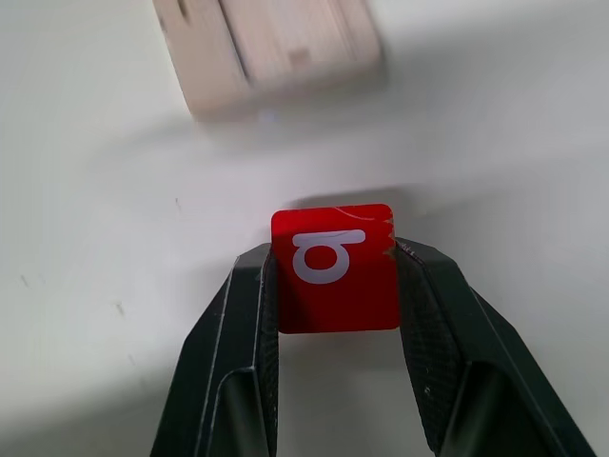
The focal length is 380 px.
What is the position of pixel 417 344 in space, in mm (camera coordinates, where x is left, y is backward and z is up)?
(-24, -76, -24)

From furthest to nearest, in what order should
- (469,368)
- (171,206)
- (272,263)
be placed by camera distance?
(171,206)
(272,263)
(469,368)

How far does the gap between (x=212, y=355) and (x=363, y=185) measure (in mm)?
77

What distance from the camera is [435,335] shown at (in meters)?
0.067

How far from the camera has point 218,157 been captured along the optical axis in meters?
0.121

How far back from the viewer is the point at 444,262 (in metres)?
0.077

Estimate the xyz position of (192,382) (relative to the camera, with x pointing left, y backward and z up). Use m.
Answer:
(0.017, -0.058, -0.024)

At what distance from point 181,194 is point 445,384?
93 mm

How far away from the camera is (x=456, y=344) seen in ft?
0.199

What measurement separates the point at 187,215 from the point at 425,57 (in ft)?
0.319

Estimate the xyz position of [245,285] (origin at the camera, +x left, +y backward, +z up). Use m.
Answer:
(0.011, -0.073, -0.011)

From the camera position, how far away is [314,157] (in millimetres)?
121

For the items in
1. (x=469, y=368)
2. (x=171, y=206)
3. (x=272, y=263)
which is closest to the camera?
(x=469, y=368)

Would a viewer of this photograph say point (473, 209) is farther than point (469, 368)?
Yes

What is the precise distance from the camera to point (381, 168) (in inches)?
4.85

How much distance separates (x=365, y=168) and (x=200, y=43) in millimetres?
68

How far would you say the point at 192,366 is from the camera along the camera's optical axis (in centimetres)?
6.1

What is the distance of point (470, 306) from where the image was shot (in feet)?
0.217

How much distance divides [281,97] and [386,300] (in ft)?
0.237

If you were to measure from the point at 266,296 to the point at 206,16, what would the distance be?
0.328ft

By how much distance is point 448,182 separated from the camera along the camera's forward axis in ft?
0.408

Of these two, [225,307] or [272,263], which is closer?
[225,307]

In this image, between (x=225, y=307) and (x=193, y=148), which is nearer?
(x=225, y=307)
